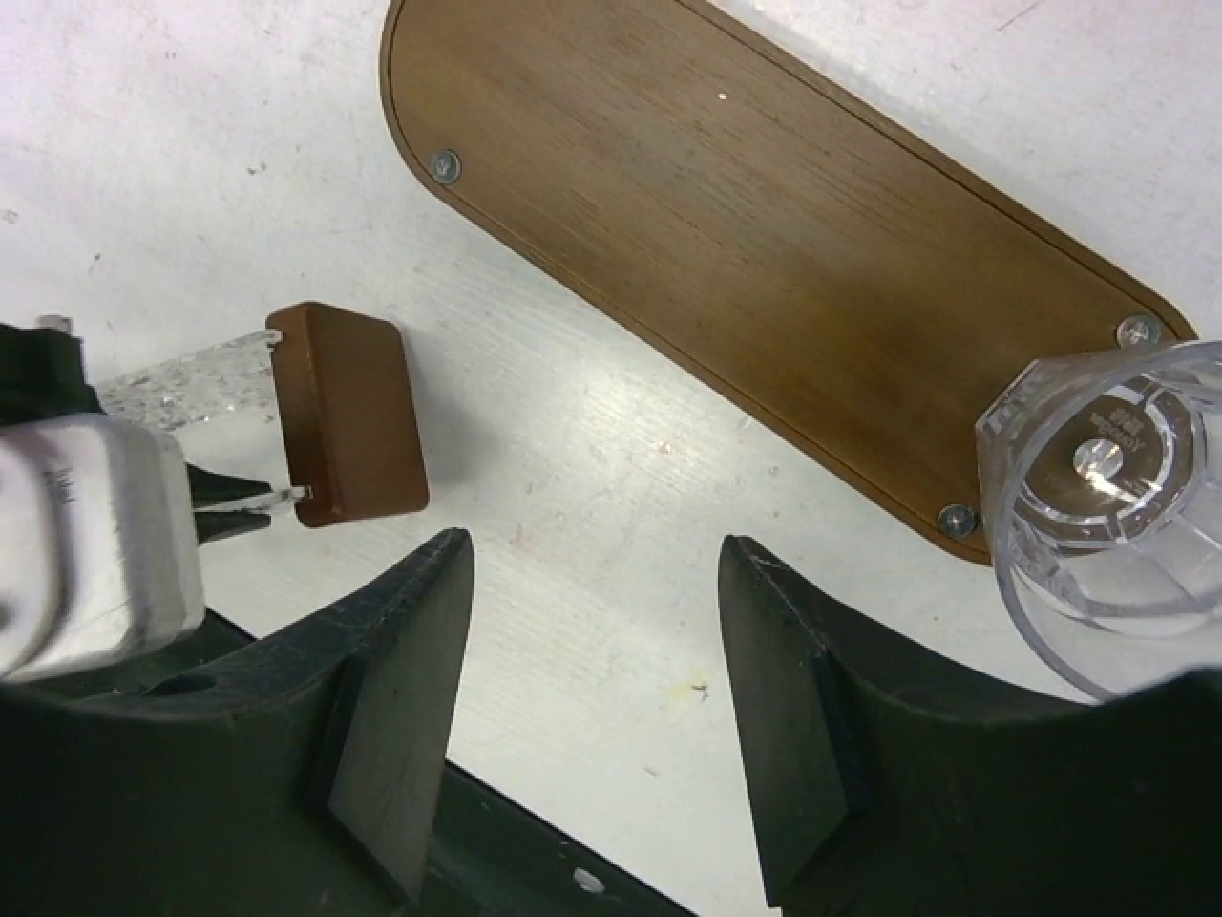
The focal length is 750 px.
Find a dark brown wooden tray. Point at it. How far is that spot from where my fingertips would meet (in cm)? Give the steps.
Where the fingertips would meet: pixel (592, 550), depth ≈ 14.9 cm
Dark brown wooden tray: pixel (860, 291), depth ≈ 24.3 cm
Ahead = object depth - fingertip depth = 24.3 - 14.9 = 9.4 cm
Right of the fingertips ≈ 8.5 cm
Down from the fingertips ≈ -7.2 cm
Distance = √(ahead² + right² + down²) = √(9.4² + 8.5² + (-7.2)²) = 14.6 cm
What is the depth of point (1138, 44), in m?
0.23
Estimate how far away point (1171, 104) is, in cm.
23.0
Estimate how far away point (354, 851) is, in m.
0.08
